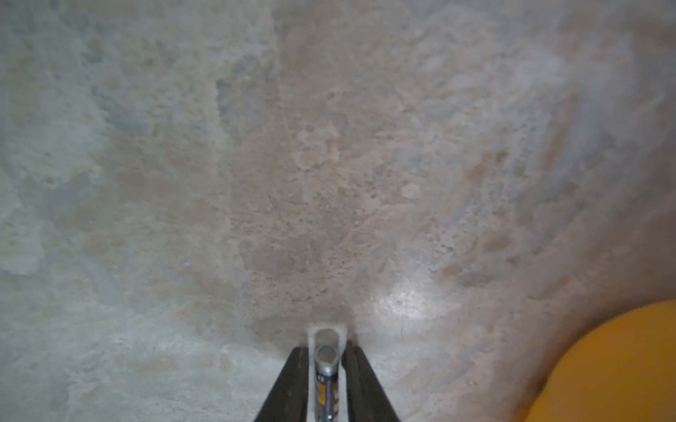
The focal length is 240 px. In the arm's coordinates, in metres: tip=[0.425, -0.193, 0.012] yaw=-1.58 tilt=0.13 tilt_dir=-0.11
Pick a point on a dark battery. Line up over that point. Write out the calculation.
Dark battery: at (327, 353)
Going straight down, the gripper lands at: (330, 352)
Offset right in the picture ≈ -0.001 m
Offset up in the picture ≈ 0.004 m
Picture right, in the arm's axes = (cos(yaw), sin(yaw)) = (cos(-1.58), sin(-1.58)) = (-0.009, -1.000)
Picture up, in the arm's axes = (-sin(yaw), cos(yaw)) = (1.000, -0.009)
Move = offset right × picture right + offset up × picture up = -0.001 × (-0.009, -1.000) + 0.004 × (1.000, -0.009) = (0.004, 0.001) m
New position = tip + move = (0.425, -0.193) + (0.004, 0.001) = (0.429, -0.192) m
Distance to move = √(0.004² + 0.001²) = 0.004 m
Lined up before moving (within 0.02 m)? 0.004 < 0.02, so yes
